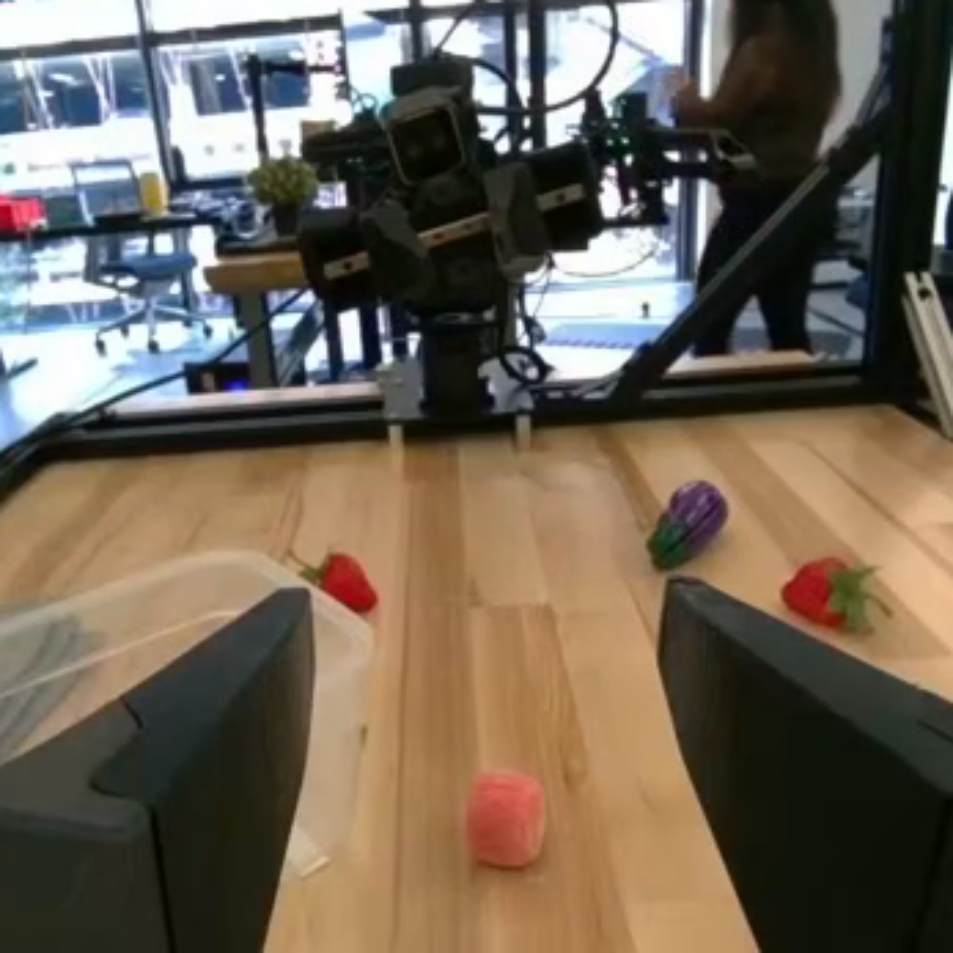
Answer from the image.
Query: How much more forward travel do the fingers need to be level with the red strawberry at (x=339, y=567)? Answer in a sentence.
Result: The gripper's remaining advance to be level with the red strawberry at (x=339, y=567) is 13.5 in.
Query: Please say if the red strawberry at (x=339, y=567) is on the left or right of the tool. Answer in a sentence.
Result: To reach the red strawberry at (x=339, y=567), the hand has to go left.
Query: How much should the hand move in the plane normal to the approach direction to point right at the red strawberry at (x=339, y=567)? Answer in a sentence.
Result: The in-plane displacement from the gripper axis to the red strawberry at (x=339, y=567) amounts to 1.7 in to the left and 6.3 in down.
